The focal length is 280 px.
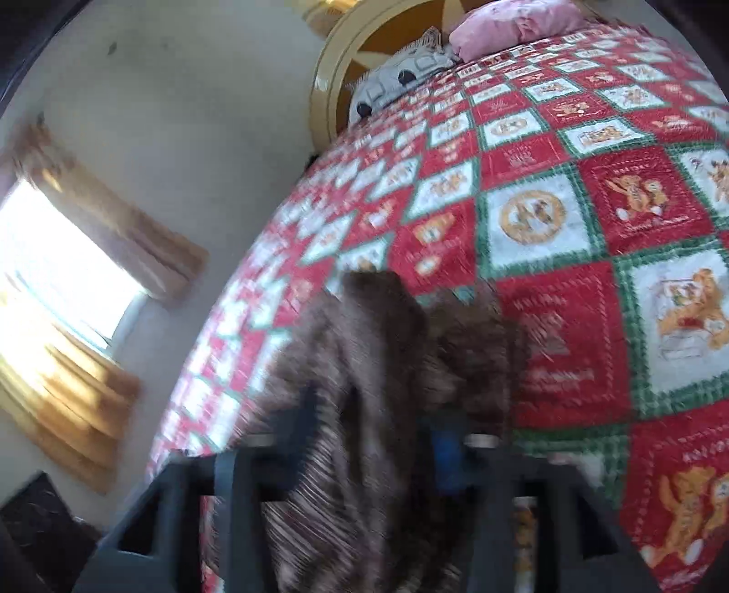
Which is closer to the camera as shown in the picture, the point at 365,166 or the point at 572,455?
the point at 572,455

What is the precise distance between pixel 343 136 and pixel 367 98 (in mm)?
224

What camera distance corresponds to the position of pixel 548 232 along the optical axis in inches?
5.87

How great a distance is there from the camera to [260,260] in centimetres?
65.9

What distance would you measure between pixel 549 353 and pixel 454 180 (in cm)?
21.7

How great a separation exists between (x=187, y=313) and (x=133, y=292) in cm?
37.7

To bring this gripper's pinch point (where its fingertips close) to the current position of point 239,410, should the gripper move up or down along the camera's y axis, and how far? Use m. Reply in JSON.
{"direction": "down", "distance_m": 0.084}

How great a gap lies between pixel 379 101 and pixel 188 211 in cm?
126.3

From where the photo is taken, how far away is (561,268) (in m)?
0.133

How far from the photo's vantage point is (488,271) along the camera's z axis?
169 mm

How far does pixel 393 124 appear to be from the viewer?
0.609m

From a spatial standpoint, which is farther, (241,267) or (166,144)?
(166,144)

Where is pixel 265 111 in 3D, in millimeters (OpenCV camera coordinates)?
(-676, -1358, 1427)

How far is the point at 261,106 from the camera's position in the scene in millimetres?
1395

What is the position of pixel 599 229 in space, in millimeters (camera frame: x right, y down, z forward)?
(143, -52, 122)

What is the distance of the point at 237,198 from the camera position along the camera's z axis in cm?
163.6

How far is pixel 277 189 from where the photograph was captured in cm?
185.7

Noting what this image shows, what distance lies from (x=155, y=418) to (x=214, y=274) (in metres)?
0.928

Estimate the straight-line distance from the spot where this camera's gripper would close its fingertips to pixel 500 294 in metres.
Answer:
0.096

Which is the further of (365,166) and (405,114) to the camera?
(405,114)

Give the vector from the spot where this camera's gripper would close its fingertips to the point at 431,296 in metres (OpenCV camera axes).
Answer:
(0.044, -0.049, 0.062)

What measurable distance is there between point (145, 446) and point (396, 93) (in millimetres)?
2142

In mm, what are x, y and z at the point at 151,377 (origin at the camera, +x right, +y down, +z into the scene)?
(-1171, 346, 1169)

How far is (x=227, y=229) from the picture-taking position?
1574 mm

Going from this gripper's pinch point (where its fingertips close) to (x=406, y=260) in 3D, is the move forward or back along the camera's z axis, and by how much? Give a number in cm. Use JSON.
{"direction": "forward", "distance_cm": 10.9}

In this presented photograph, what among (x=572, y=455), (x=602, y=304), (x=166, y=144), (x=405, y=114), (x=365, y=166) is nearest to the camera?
(x=572, y=455)

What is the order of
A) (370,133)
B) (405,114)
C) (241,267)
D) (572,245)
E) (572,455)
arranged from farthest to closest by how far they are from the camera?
(241,267) > (370,133) > (405,114) > (572,245) > (572,455)
